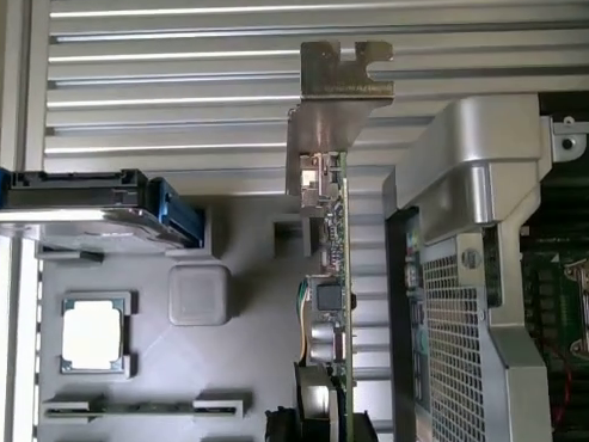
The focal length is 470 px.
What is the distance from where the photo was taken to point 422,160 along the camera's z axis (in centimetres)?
26.2

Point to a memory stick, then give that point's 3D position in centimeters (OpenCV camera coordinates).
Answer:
(142, 409), at (-11.1, 13.8, 33.2)

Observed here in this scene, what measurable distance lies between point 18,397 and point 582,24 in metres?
0.552

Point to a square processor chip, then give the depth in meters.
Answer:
(94,335), 0.341 meters

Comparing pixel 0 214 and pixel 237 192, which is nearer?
pixel 0 214

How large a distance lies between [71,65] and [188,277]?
10.80 inches

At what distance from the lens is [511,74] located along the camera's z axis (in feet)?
1.311

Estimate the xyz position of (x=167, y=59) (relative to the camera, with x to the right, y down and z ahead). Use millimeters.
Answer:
(-107, -136, 401)

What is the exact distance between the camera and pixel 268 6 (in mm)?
409

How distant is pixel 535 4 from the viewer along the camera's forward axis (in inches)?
16.20

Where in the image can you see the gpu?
(333, 265)

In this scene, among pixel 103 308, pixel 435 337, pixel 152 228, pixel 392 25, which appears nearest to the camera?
pixel 152 228

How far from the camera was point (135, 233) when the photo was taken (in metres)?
0.261

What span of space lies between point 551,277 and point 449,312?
0.435 ft

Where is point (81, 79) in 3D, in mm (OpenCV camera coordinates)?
(-180, -120, 398)

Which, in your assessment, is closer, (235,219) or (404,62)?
(235,219)

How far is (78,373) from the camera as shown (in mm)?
343

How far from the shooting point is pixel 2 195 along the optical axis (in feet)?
0.714

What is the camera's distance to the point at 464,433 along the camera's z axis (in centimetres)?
24.0

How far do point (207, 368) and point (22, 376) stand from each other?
148mm
